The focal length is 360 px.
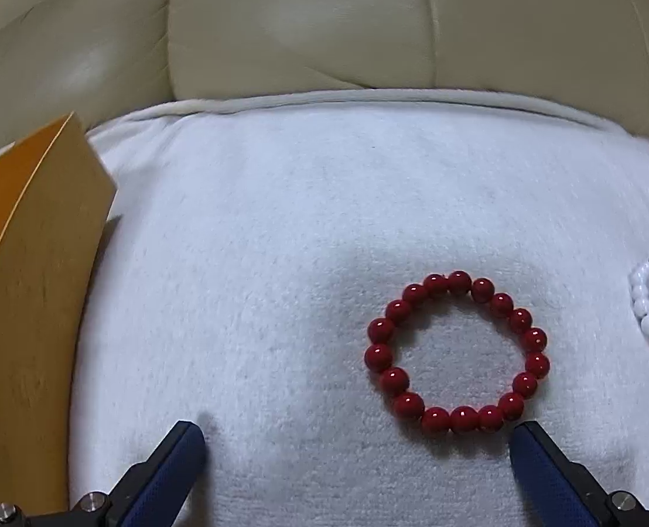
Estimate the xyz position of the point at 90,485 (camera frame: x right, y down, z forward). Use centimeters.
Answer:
(-9.3, 7.8, 9.6)

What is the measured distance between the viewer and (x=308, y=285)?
0.141m

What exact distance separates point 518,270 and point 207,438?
0.457 feet

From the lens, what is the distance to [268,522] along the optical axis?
8.7 cm

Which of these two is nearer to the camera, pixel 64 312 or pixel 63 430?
pixel 63 430

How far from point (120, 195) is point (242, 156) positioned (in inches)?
3.40

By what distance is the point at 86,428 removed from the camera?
0.111 metres

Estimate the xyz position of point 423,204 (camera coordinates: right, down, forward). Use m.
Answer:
(0.047, -0.030, 0.170)

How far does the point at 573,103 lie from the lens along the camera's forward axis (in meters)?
0.265

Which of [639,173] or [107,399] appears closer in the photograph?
[107,399]

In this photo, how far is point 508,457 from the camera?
9.2 centimetres

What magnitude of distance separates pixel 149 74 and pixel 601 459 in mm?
447

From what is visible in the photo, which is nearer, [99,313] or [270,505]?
[270,505]

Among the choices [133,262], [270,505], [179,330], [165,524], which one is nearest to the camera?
[165,524]

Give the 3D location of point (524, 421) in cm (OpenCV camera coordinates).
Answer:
(6.7, 5.1, 9.8)

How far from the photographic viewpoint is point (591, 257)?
0.144m

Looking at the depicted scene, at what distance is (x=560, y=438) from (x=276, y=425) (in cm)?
9.8

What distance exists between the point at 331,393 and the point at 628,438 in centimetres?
11.7

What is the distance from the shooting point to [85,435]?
10.9 centimetres

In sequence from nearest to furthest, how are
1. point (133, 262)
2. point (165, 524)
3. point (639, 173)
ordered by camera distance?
point (165, 524)
point (133, 262)
point (639, 173)

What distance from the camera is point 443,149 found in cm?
20.9

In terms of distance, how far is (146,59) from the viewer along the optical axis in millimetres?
299

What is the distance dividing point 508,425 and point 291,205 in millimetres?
137
